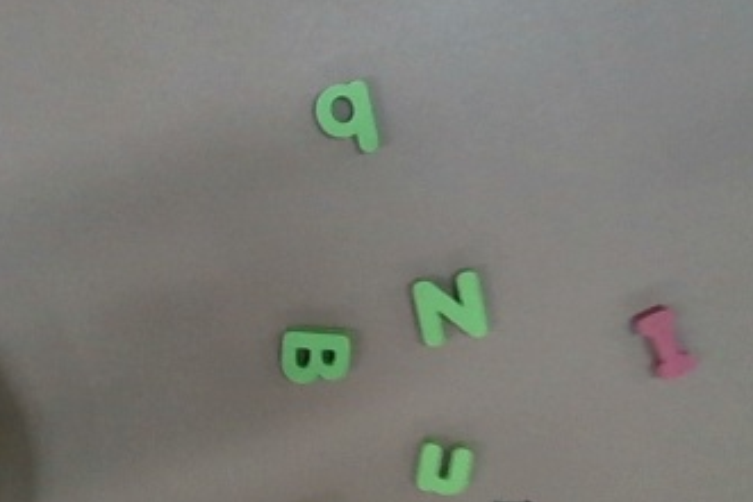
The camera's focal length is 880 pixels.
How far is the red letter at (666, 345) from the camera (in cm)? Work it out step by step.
Actual span ≈ 3.4 cm
Edge pixels: (649, 310), (681, 375)
Span in pixels = √((681 - 649)² + (375 - 310)²) = 72 px
Distance from the camera = focal length · actual span / span in pixels = 880 · 3.4 / 72 = 41.6 cm
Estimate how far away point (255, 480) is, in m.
0.426
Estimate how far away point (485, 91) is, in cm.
39.2
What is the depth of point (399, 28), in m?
0.390
